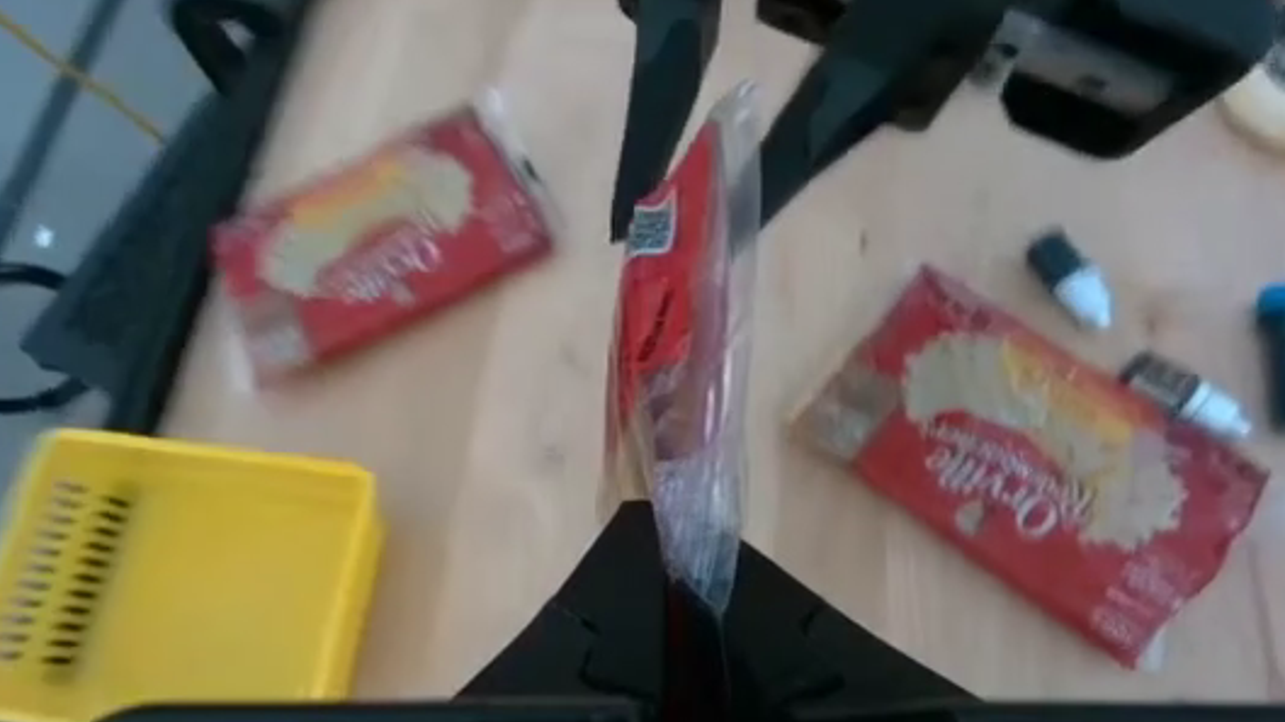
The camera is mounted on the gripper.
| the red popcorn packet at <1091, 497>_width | 0.093 meters |
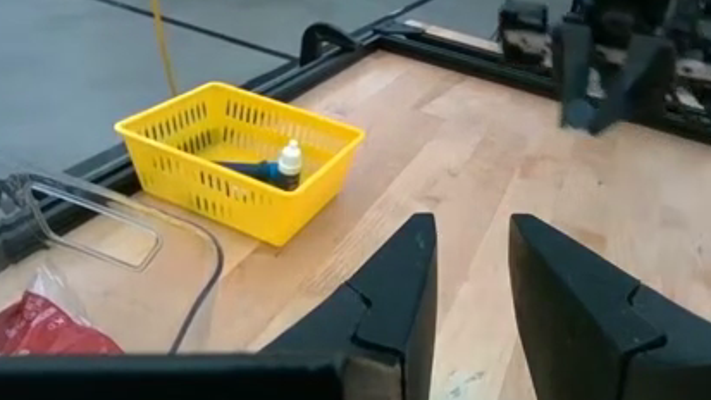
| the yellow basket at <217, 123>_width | 0.159 meters |
